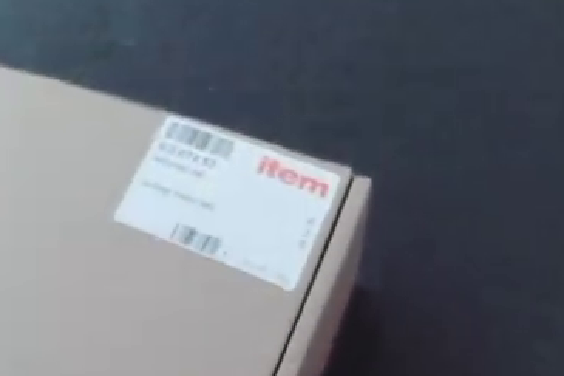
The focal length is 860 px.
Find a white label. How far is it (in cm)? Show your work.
Position in the image: (231, 205)
Opposite edges: (140, 161), (318, 233)
Size in pixels = sqrt((318 - 140)^2 + (233 - 161)^2) = 192 px
Physical size ≈ 6.8 cm
Depth = focal length * physical size / size in pixels = 860 * 6.8 / 192 = 30.5 cm
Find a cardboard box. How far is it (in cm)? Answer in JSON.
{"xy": [51, 321], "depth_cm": 28.7}
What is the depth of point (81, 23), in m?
0.441
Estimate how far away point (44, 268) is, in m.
0.293
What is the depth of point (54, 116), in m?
0.313
